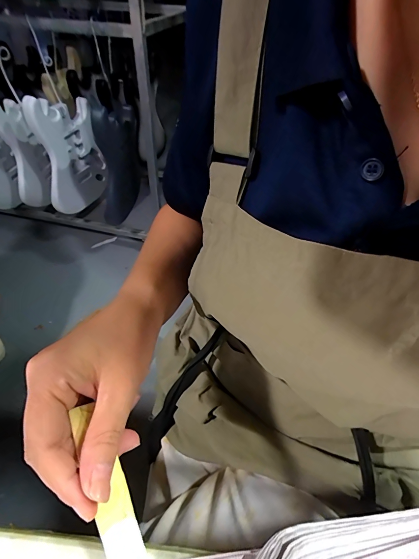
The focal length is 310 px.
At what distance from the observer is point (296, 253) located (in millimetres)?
168

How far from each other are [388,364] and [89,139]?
1.254 m

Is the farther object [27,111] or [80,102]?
[80,102]

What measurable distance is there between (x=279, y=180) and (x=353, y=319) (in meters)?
0.089

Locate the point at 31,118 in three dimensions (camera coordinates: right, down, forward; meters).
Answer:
(-0.534, -0.483, 0.937)

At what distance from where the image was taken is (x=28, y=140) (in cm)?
106.0

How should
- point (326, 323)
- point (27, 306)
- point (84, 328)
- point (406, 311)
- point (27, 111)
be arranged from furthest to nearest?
point (27, 306) → point (27, 111) → point (84, 328) → point (326, 323) → point (406, 311)

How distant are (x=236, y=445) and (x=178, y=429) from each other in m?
0.072

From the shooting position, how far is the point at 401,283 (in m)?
0.145

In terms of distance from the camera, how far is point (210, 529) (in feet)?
0.982

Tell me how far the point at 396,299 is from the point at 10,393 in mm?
1152

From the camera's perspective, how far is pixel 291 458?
1.045ft

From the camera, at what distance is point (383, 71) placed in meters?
0.139

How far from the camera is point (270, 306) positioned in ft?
0.632

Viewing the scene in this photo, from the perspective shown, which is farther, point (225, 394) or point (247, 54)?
point (225, 394)

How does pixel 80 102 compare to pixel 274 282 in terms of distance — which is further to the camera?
pixel 80 102

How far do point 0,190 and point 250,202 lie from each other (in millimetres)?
1305

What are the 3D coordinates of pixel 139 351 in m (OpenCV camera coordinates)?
(-0.043, 0.044, 0.191)

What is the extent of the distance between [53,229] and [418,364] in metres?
1.602

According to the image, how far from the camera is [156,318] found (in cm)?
21.5

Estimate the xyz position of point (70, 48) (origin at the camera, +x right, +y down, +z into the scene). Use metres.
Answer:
(-0.576, -0.959, 1.302)

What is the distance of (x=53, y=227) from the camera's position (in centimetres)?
149.2

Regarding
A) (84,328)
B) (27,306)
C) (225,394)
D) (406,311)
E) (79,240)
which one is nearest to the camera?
(406,311)
